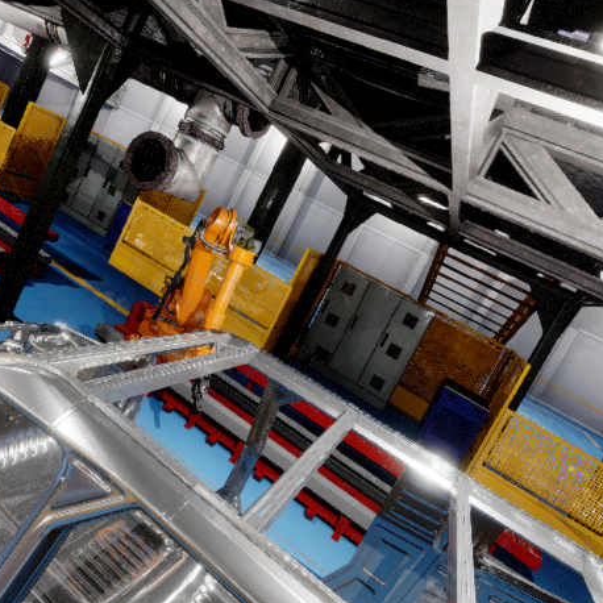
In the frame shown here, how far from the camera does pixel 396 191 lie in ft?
18.2

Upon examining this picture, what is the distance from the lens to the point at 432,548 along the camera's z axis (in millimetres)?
2386

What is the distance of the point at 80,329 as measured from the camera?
584 centimetres

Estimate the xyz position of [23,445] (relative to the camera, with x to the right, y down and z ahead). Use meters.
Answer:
(-1.83, 0.94, 2.93)

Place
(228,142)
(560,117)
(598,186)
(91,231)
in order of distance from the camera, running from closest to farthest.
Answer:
(560,117) → (598,186) → (91,231) → (228,142)

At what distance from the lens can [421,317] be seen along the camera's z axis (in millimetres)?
8102

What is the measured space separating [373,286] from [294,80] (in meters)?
5.07

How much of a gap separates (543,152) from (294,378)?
2.61 metres

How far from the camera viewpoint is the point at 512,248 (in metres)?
5.08

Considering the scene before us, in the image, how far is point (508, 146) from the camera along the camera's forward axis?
10.6 ft

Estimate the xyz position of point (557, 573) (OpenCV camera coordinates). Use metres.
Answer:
(3.43, 3.61, 5.67)

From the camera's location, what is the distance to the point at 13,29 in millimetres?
22409

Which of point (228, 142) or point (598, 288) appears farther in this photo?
point (228, 142)

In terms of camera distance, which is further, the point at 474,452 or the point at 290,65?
the point at 474,452

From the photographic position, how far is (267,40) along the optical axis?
11.5 feet

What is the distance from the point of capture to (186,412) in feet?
16.4

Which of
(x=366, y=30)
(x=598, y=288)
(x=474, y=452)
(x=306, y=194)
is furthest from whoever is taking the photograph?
(x=306, y=194)

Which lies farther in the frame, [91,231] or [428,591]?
[91,231]

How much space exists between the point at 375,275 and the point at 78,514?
22.9 metres

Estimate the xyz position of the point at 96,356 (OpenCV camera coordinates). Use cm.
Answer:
(-76, 20, 163)

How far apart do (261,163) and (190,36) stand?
24.2 meters

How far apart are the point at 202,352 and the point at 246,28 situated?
9.52ft

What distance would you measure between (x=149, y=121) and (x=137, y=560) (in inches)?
1226
